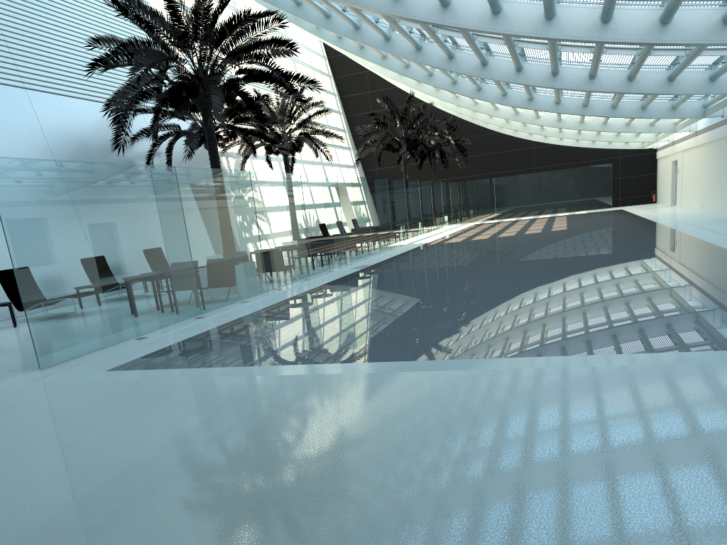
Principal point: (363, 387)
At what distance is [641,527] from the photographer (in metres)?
2.83

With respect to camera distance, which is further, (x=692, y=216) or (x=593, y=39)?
(x=692, y=216)

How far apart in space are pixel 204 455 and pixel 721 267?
32.0 ft

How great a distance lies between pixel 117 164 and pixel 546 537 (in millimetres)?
9108

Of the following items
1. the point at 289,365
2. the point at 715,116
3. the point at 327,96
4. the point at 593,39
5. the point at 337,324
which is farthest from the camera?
the point at 327,96

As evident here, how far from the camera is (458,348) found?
22.4 ft

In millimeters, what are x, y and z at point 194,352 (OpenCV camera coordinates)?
(-2272, -476, 8339)

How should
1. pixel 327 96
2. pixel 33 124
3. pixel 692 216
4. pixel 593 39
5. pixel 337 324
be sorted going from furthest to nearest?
1. pixel 327 96
2. pixel 692 216
3. pixel 33 124
4. pixel 593 39
5. pixel 337 324

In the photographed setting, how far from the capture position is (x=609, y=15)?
10347 millimetres

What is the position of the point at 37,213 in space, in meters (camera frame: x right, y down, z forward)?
(-4.25, -2.27, 8.06)

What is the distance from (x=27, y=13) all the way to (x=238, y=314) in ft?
43.1

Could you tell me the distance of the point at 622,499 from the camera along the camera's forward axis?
3096 mm

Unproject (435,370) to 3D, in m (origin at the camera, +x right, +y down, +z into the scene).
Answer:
(0.70, -0.17, 5.98)

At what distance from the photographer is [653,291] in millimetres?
8952

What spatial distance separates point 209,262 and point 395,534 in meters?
9.94

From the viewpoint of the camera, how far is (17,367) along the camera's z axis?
27.8ft

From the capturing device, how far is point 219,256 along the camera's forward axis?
40.2 ft

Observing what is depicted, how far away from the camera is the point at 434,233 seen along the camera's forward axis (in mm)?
32038

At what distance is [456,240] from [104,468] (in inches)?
906

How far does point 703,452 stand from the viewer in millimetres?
3521

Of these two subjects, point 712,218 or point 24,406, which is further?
point 712,218

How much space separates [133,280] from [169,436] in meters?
5.80

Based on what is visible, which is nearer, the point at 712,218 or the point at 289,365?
the point at 289,365
